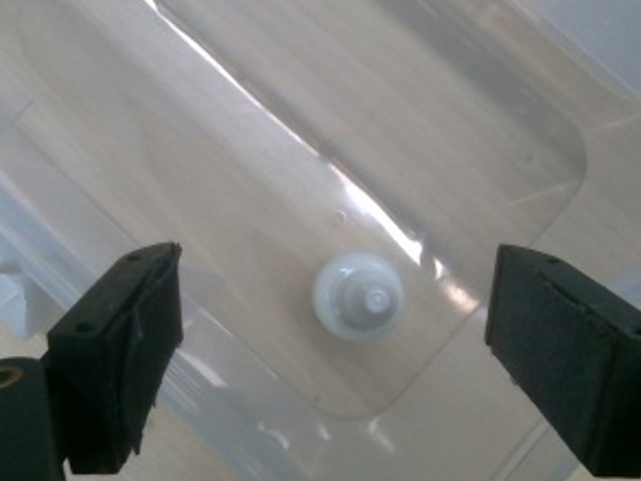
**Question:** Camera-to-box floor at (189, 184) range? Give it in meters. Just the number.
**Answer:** 0.213

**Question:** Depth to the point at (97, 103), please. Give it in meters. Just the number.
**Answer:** 0.214

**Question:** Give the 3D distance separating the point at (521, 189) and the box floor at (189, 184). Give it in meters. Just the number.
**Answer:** 0.151

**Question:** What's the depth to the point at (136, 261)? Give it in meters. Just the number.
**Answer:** 0.090

